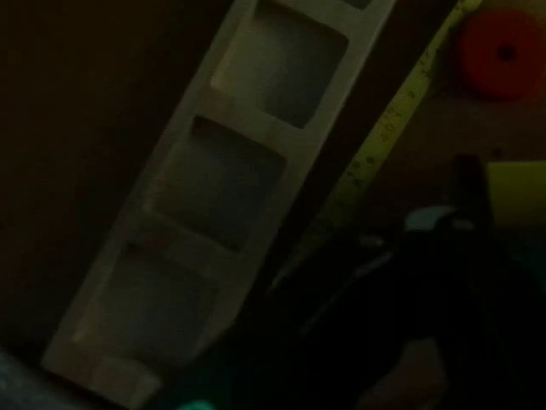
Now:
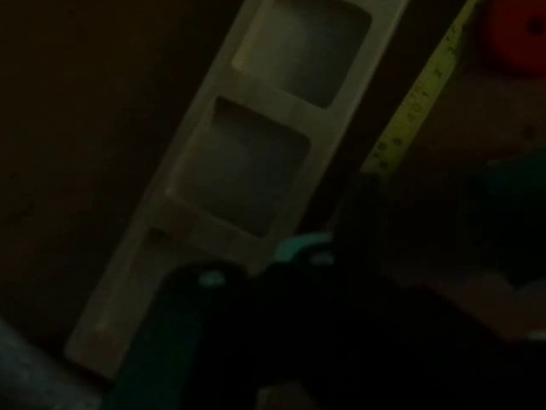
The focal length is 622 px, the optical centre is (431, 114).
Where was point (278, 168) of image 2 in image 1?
[254, 185]
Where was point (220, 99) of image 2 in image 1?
[197, 118]
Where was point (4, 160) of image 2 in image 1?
out of view
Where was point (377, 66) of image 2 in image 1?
[353, 87]
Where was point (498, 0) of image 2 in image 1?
[471, 26]
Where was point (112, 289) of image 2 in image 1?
[89, 302]
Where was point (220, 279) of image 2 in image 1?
on the gripper
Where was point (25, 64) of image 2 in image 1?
[2, 76]
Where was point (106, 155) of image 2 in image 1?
[83, 169]
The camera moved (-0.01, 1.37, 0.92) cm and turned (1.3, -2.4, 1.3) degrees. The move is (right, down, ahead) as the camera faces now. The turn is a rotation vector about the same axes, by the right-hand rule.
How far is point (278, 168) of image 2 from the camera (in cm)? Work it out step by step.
In image 1: (254, 185)
Lens distortion: small
Without the rotation = (254, 185) rotated by (-1.3, 2.4, -1.3) degrees = (283, 202)
Parallax in y = 202 - 168 = 34 px
Pixels from centre = 202 - 114 = 88 px
Depth = (focal length · move down - pixels from centre · move ahead) / parallax = (622 · 1.37 - 88 · 0.92) / 34 = (852.14 - 80.96) / 34 = 771.18 / 34 = 22.7 cm
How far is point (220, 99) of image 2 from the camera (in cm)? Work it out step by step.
In image 1: (197, 118)
Lens distortion: small
Without the rotation = (197, 118) rotated by (-1.3, 2.4, -1.3) degrees = (226, 137)
Parallax in y = 137 - 99 = 38 px
Pixels from centre = 137 - 114 = 23 px
Depth = (focal length · move down - pixels from centre · move ahead) / parallax = (622 · 1.37 - 23 · 0.92) / 38 = (852.14 - 21.16) / 38 = 830.98 / 38 = 21.9 cm
